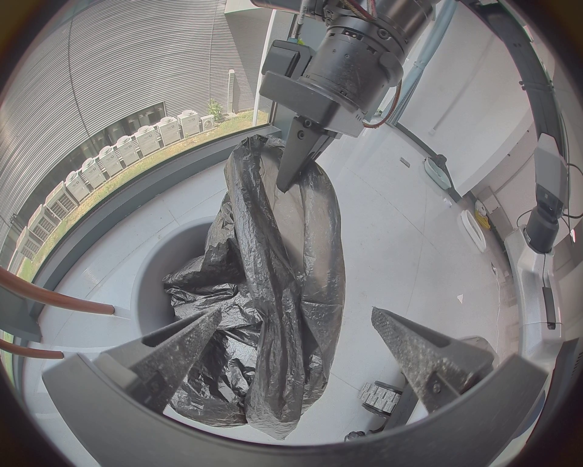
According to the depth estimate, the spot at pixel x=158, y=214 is 41.6cm from the camera.
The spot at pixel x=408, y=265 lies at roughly 57.2cm from the camera.
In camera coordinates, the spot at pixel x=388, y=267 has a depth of 53.9cm.
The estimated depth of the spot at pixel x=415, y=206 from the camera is 83.4cm.
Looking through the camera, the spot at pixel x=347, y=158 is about 86.7cm away.
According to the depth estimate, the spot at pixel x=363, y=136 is 120.2cm from the camera.
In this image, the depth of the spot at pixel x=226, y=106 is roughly 49.4cm.
